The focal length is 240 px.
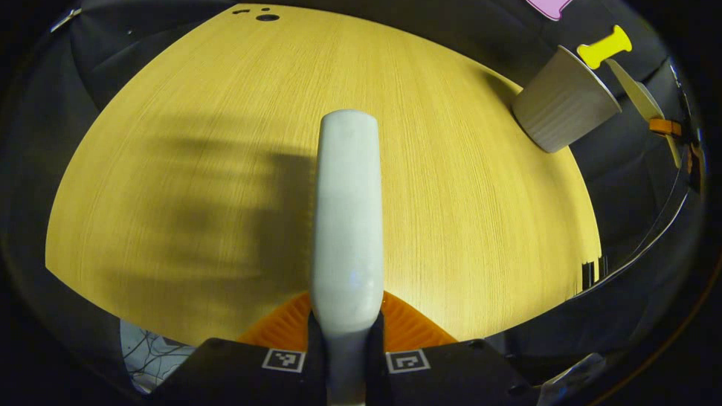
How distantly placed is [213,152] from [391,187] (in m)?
0.21

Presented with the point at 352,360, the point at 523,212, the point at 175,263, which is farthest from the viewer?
the point at 523,212

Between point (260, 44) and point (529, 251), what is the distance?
0.61 metres

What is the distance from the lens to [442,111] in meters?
0.37

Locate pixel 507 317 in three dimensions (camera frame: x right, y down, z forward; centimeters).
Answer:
(21.3, 19.1, 25.8)

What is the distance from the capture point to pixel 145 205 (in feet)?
0.56

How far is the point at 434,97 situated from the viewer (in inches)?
14.89

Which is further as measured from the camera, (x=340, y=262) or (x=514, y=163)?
(x=514, y=163)

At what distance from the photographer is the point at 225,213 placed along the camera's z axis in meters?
0.20

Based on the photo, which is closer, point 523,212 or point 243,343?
point 243,343

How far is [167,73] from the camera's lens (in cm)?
22.3

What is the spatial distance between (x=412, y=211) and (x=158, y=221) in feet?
0.91

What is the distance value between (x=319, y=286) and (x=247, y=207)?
0.14 meters

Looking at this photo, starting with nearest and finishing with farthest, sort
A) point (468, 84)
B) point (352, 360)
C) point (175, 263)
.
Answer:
1. point (352, 360)
2. point (175, 263)
3. point (468, 84)

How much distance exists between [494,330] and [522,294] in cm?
8.3

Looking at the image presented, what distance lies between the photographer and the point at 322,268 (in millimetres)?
113

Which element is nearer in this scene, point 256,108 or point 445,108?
point 256,108

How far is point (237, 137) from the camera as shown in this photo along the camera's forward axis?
0.23 meters

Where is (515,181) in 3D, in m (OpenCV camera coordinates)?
(0.282, -0.036, 0.366)

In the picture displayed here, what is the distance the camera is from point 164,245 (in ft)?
0.55

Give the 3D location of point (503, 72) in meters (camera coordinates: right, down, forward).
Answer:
(0.491, -0.474, 0.576)

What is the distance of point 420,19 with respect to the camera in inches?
17.11

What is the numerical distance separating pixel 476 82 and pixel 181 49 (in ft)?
2.19
